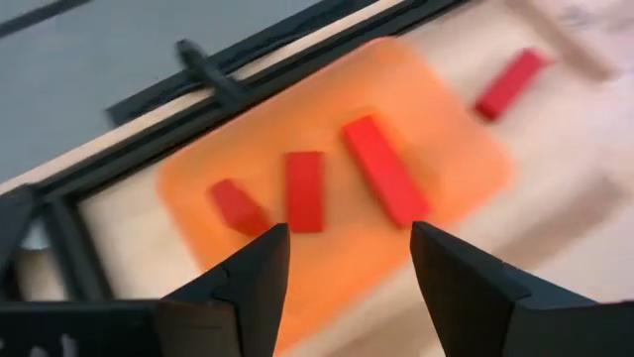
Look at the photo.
Which one, the red block at pixel x=390, y=181 or the wood block at pixel x=245, y=216, is not the leftmost of the two?
the red block
Nudge the wood block at pixel x=245, y=216 a little leftward in the picture: are the red block at pixel x=390, y=181 and the wood block at pixel x=245, y=216 then further apart or closer together?
further apart
